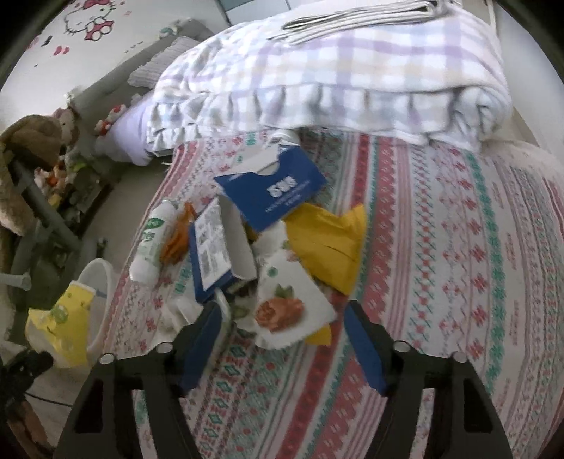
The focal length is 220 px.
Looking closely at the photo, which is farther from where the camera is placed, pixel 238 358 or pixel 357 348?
pixel 238 358

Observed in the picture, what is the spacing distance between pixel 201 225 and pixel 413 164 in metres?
0.232

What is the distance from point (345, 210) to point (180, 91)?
0.382 m

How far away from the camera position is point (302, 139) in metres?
0.259

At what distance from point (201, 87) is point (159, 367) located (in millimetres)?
418

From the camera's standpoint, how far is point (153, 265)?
20.6 cm

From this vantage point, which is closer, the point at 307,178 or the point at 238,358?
the point at 238,358

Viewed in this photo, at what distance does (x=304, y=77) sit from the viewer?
0.180 meters

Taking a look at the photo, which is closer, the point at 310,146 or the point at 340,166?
the point at 340,166

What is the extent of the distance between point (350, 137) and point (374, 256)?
162mm

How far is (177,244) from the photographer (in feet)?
0.727

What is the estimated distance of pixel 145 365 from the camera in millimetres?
60

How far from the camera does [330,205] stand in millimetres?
204

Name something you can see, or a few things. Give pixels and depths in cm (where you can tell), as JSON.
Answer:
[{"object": "folded checked quilt", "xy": [335, 77], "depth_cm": 16.4}, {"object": "white snack packet", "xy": [288, 306], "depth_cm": 12.3}, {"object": "yellow wrapper", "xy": [328, 240], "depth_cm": 17.1}, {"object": "white bottle", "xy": [152, 240], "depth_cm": 21.2}, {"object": "bin", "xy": [99, 300]}]

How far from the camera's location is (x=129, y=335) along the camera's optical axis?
20.0cm

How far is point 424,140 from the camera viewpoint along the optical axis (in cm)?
18.3

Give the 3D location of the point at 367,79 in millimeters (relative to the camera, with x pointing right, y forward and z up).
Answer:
(80, 151, 161)

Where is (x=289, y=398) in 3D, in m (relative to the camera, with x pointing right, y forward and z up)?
(0.004, 0.134, -0.112)
